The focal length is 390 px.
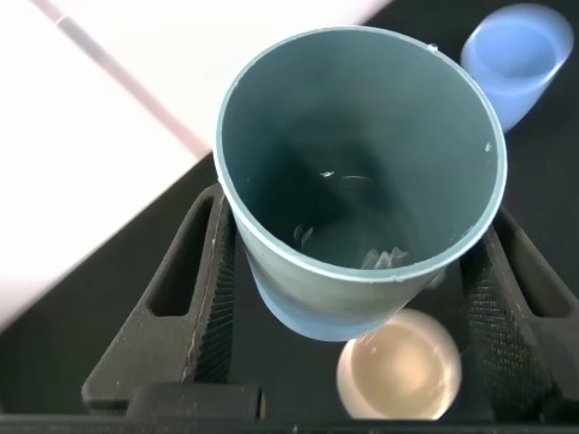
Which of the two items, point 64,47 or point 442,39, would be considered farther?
point 442,39

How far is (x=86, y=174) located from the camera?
42.4cm

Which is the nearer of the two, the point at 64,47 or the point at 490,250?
the point at 490,250

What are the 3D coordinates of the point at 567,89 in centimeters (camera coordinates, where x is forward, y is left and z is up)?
(38.8, -29.0, 13.3)

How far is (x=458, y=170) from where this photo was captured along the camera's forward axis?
109mm

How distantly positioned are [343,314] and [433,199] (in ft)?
0.169

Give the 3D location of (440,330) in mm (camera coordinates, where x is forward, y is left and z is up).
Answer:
(274, -109, -82)

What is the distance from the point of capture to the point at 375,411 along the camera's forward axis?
0.284 meters

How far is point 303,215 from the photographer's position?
16.7cm

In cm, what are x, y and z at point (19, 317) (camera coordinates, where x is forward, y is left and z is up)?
(52.2, 35.1, -13.2)

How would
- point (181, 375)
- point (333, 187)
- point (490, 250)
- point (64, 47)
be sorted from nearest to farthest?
point (181, 375), point (490, 250), point (333, 187), point (64, 47)

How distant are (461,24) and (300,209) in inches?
16.12

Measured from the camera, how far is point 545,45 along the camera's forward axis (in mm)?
315

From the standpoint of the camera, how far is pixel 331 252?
166 mm

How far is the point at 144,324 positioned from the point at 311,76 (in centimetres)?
8.1

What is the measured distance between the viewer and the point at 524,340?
0.245 ft

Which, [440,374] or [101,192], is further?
[101,192]

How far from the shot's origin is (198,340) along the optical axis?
3.01 inches

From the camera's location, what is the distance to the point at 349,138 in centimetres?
13.9

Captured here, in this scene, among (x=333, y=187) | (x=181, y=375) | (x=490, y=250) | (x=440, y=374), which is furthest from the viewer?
(x=440, y=374)

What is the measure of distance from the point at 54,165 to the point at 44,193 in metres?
0.037

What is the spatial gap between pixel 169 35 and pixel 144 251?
10.03 inches
